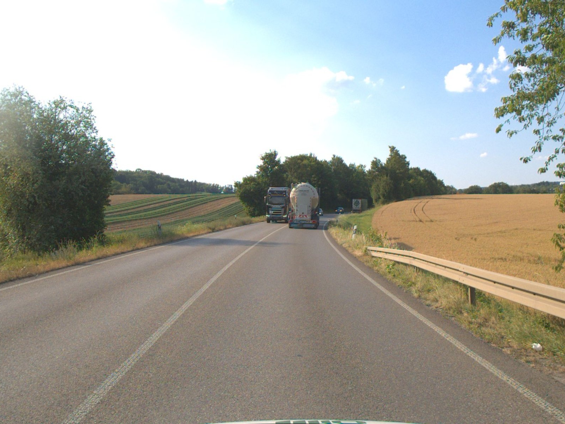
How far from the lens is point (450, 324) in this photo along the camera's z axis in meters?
8.12

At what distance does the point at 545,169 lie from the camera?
12.3m

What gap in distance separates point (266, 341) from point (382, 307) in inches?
128

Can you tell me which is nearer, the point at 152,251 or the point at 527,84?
the point at 527,84

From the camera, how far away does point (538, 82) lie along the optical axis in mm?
10464

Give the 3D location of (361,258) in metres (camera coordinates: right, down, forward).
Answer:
(2.68, 1.49, 19.28)

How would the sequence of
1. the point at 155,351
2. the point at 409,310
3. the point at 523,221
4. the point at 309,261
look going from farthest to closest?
1. the point at 523,221
2. the point at 309,261
3. the point at 409,310
4. the point at 155,351

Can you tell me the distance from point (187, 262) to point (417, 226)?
55.0m

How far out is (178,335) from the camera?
23.0 ft

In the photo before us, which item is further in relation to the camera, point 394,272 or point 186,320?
point 394,272

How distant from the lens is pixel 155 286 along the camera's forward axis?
11586mm

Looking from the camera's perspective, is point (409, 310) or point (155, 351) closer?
point (155, 351)

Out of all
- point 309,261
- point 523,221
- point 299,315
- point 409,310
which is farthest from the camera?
point 523,221

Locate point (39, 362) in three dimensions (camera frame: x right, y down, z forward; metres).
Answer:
(-2.42, 1.43, 5.73)

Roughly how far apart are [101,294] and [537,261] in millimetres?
33993

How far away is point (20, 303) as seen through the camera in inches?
363

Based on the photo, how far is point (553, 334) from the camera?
272 inches

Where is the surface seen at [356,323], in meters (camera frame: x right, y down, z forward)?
(1.04, 1.49, 7.99)

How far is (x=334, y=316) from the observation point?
8.57 meters

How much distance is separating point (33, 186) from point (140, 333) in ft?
77.5

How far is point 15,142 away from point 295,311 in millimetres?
23950

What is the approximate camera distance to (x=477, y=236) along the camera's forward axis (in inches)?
2136

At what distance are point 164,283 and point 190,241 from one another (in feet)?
53.2
